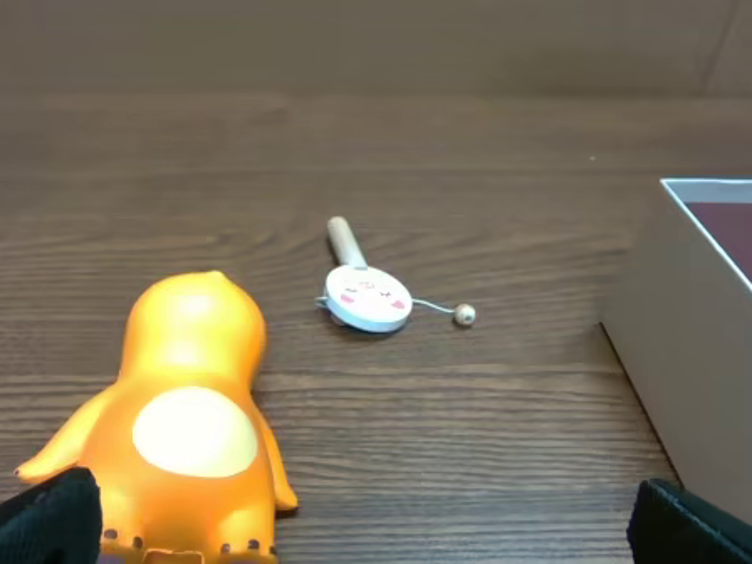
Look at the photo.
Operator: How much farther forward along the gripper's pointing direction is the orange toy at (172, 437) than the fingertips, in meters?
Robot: 0.060
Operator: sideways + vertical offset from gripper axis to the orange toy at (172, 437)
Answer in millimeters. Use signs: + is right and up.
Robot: (-60, -38)
